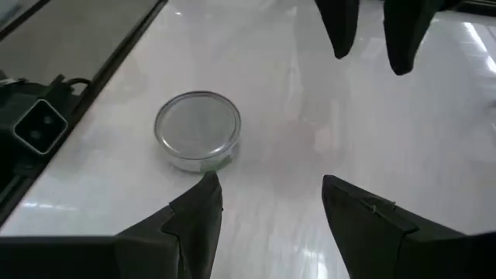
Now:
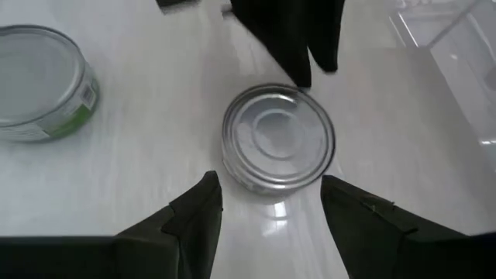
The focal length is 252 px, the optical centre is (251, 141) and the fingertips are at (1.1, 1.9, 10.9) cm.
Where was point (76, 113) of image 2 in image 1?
[223, 160]
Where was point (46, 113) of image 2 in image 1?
[209, 156]
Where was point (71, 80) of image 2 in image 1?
[229, 137]
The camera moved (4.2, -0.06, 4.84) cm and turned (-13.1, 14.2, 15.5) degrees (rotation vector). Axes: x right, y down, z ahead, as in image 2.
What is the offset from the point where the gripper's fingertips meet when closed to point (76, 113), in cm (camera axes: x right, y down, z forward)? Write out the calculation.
In image 1: (223, 160)
Lens distortion: small
Without the rotation = (223, 160) rotated by (13.1, -14.2, -15.5) degrees = (155, 118)
Shift in x = 155 - 76 = 79 px
Pixels from centre = 155 - 251 = -96 px
Depth = (focal length × move right - pixels from centre × move ahead) / shift = (252 × 4.2 - (-96) × 4.84) / 79 = (1058.4 - (-464.64)) / 79 = 1523.04 / 79 = 19.3 cm
Right of the camera ≈ -13.6 cm
Down from the camera ≈ -2.1 cm
From the fingertips = (right, down, depth) - fingertips = (-13.6, -2.1, 19.3) - (1.1, 1.9, 10.9) = (-14.7, -4.0, 8.4) cm
Is that point where the fingertips would close? no
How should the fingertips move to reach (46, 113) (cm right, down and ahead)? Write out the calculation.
In image 1: (209, 156)
Lens distortion: small
Without the rotation = (209, 156) rotated by (13.1, -14.2, -15.5) degrees = (139, 118)
Shift in x = 139 - 46 = 93 px
Pixels from centre = 139 - 251 = -112 px
Depth = (focal length × move right - pixels from centre × move ahead) / shift = (252 × 4.2 - (-112) × 4.84) / 93 = (1058.4 - (-542.08)) / 93 = 1600.48 / 93 = 17.2 cm
Right of the camera ≈ -14.2 cm
Down from the camera ≈ -1.9 cm
From the fingertips = (right, down, depth) - fingertips = (-14.2, -1.9, 17.2) - (1.1, 1.9, 10.9) = (-15.3, -3.8, 6.3) cm
Is that point where the fingertips would close? no
